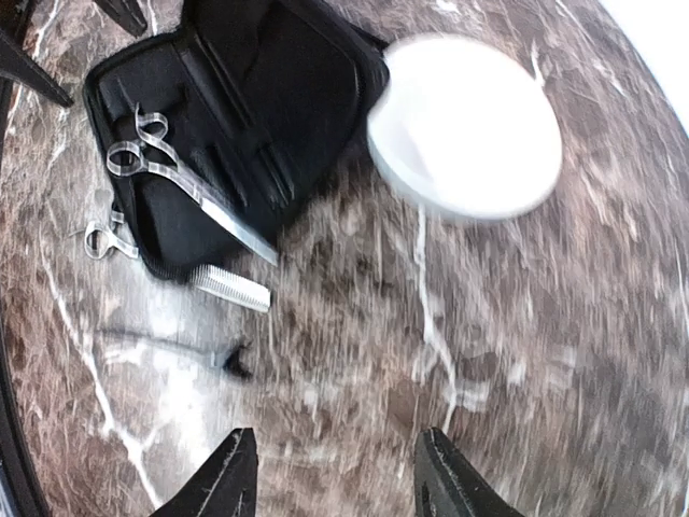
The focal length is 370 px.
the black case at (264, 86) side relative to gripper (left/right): Left.
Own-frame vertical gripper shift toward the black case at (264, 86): Up.
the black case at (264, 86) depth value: 8.5 in.
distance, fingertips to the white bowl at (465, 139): 6.3 in.
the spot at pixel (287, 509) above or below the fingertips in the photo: Below.
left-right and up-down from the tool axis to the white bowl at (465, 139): Right by 2.7 in, up by 2.6 in.
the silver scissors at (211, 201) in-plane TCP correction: Left by 3.2 in, up by 0.9 in.
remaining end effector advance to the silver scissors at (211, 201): 6.3 in.
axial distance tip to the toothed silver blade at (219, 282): 5.5 in.
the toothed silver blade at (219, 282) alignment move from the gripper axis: Left by 3.0 in, down by 1.0 in.
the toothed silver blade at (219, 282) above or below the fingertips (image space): Above.
